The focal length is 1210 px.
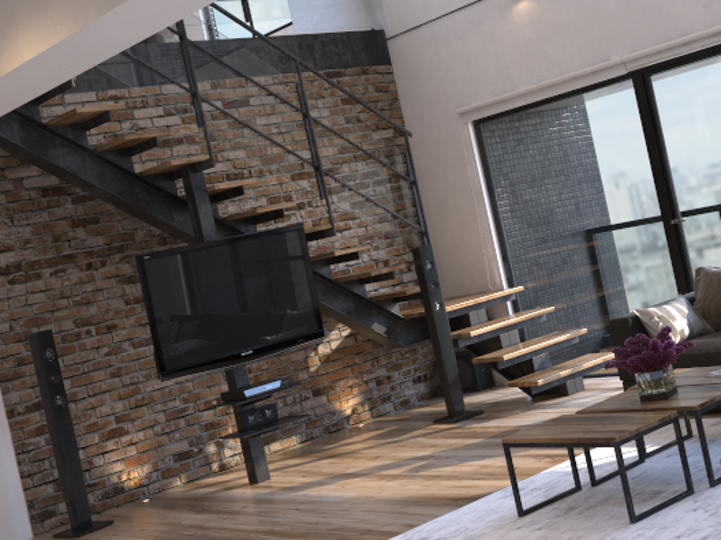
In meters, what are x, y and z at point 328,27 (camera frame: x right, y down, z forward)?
(-0.24, -1.85, 9.23)

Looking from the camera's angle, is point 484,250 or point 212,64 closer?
point 212,64

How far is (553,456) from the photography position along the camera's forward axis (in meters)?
6.34

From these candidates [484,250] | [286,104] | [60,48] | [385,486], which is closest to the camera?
[60,48]

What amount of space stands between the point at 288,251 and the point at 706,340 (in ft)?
8.64

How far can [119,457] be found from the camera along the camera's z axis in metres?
7.83

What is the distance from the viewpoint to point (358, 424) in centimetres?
900

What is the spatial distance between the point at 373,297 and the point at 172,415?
1604mm

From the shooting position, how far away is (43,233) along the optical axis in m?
7.69

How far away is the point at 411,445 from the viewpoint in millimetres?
7625

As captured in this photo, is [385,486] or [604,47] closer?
[385,486]

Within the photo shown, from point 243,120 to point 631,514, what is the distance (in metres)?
3.85

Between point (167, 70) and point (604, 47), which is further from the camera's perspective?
point (604, 47)

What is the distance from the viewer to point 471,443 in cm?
721

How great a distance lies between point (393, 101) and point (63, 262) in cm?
313

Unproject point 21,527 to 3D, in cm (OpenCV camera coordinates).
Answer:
(-203, 154, 739)

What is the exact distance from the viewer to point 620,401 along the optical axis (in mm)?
5455

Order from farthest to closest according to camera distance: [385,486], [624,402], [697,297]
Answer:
[697,297] > [385,486] > [624,402]

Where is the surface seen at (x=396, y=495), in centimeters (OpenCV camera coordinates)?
(19, 116, 625)

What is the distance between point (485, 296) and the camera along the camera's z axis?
876cm

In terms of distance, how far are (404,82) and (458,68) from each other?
62 centimetres

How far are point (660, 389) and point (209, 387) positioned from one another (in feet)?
12.6

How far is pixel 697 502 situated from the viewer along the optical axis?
4.81 metres
